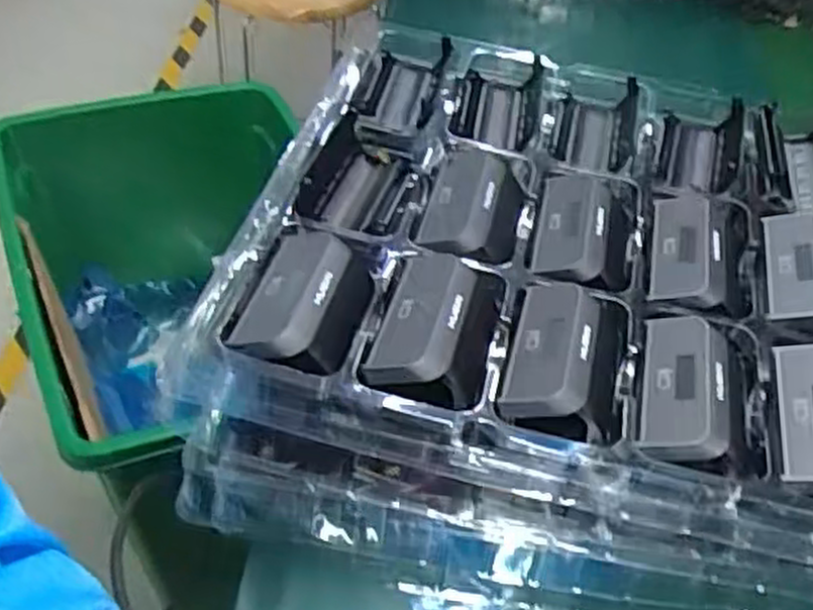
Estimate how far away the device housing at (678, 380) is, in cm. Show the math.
Edge pixels: (686, 315), (685, 461)
True size ≈ 6.3 cm
Size in the image = √((686 - 685)² + (461 - 315)²) = 146 px
Focal length ≈ 790 px
Distance from the camera = focal length · true size / size in the image = 790 · 6.3 / 146 = 34.1 cm
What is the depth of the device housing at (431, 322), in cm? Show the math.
Edge pixels: (452, 255), (413, 399)
True size ≈ 6.6 cm
Size in the image = √((452 - 413)² + (399 - 255)²) = 149 px
Distance from the camera = focal length · true size / size in the image = 790 · 6.6 / 149 = 35.0 cm
